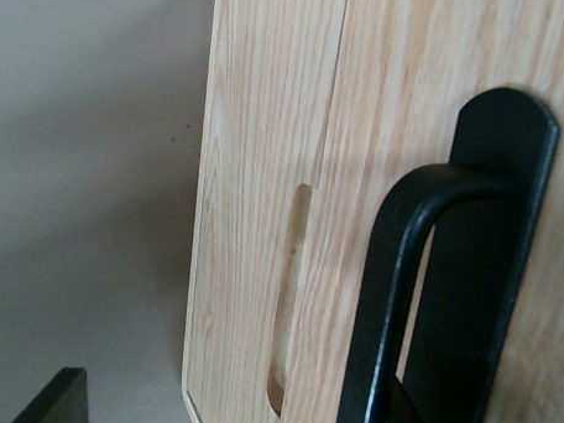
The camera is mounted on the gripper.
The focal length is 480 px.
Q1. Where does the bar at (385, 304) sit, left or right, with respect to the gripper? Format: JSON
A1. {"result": "right"}

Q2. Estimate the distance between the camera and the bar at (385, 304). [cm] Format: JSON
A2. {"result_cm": 12.1}

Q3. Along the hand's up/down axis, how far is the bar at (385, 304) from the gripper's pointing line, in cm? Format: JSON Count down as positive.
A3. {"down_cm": -3.2}

